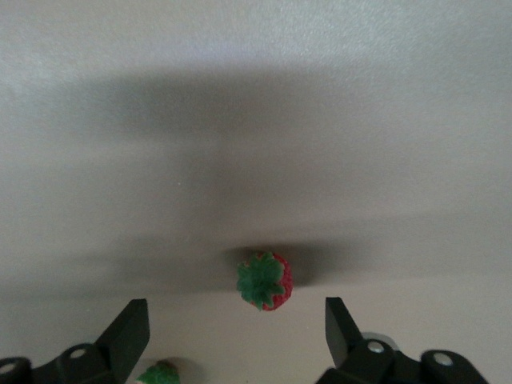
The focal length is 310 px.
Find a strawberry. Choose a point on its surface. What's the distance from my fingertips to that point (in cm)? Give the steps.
Where the fingertips would meet: at (237, 305), depth ≈ 16.4 cm
Strawberry: at (266, 283), depth ≈ 17.4 cm
Ahead = object depth − fingertip depth = 17.4 − 16.4 = 1.0 cm
Right of the fingertips ≈ 1.5 cm
Down from the fingertips ≈ -0.9 cm
Distance = √(ahead² + right² + down²) = √(1.0² + 1.5² + (-0.9)²) = 2.0 cm
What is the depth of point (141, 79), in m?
0.153
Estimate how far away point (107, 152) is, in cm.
16.8
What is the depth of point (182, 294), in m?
0.201
